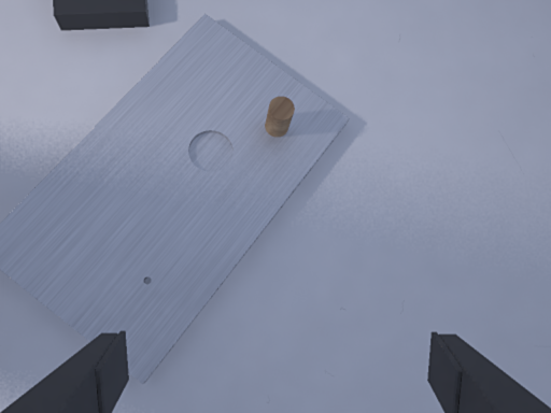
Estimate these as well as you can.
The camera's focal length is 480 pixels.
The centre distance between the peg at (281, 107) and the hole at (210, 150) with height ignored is 0.05 m.
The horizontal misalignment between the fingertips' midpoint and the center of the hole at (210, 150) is 0.13 m.
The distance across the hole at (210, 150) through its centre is 0.03 m.
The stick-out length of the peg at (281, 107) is 0.03 m.
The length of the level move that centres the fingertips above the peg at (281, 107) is 0.14 m.
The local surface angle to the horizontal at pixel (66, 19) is 89°.
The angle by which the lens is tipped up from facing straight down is 16°.
